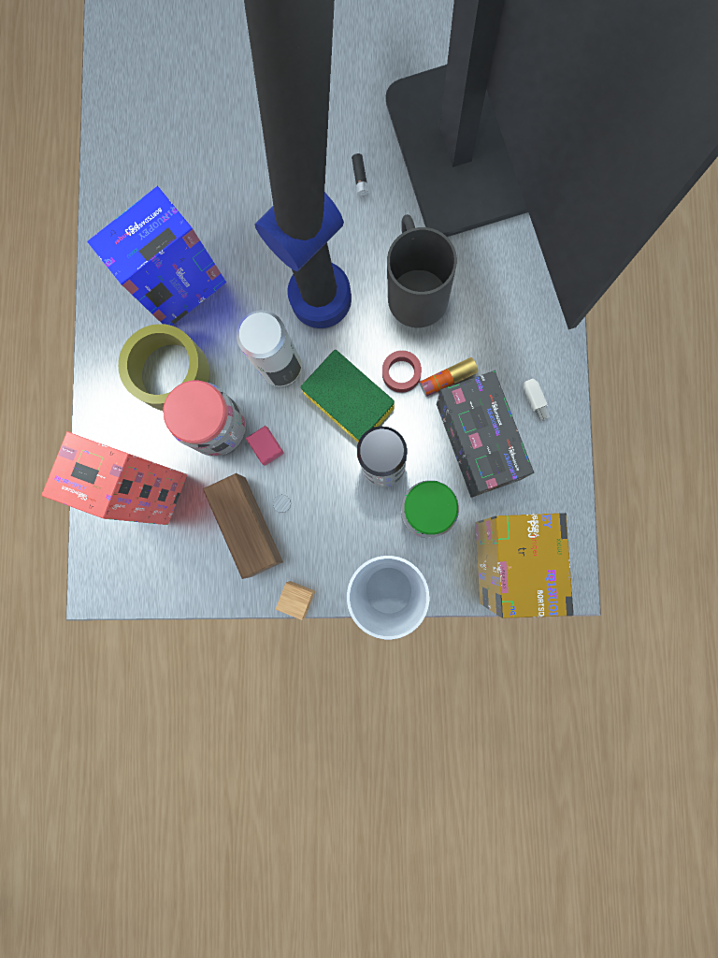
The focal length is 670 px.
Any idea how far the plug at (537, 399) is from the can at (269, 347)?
Approximately 32.9 centimetres.
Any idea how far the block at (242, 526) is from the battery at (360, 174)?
Approximately 46.7 centimetres.
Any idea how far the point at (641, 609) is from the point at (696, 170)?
Approximately 123.1 centimetres.
